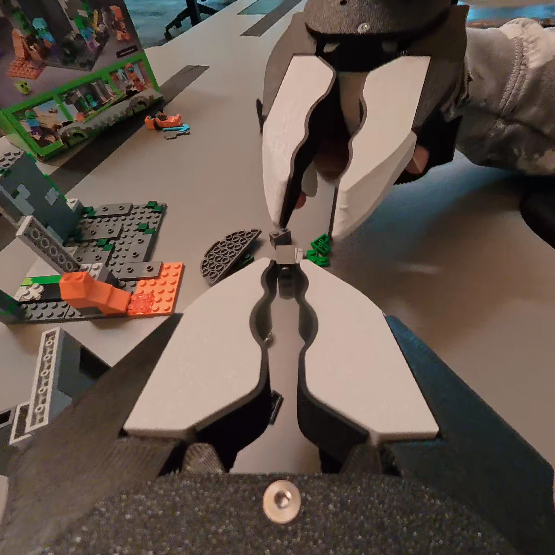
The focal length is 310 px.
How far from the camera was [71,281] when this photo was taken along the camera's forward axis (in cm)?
21.3

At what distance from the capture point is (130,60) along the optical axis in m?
0.42

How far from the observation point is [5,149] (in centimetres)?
42.8

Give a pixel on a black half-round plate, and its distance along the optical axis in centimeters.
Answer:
(229,252), 25.4 centimeters

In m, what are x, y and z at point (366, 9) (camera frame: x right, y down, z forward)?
(0.045, -0.133, 0.158)

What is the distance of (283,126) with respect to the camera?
0.15 meters

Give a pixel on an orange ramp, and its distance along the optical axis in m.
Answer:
(92,294), 0.219 m

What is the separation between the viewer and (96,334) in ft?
0.75

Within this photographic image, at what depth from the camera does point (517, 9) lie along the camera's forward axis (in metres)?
0.55

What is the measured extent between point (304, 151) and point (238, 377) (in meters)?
0.12

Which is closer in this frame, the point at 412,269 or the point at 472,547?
the point at 472,547

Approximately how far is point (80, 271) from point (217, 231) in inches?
4.32

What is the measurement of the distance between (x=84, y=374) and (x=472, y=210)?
0.30 meters

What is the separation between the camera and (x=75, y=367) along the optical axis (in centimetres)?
15.0

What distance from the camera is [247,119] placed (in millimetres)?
412

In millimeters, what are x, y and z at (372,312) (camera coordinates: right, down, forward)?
(29, 11, 95)

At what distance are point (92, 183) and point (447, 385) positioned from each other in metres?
0.39

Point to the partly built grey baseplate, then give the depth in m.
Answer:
(124,235), 0.285 m

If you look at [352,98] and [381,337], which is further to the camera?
[352,98]

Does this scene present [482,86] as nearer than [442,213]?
Yes

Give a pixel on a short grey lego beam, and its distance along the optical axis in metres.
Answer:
[285, 255], 0.135 metres
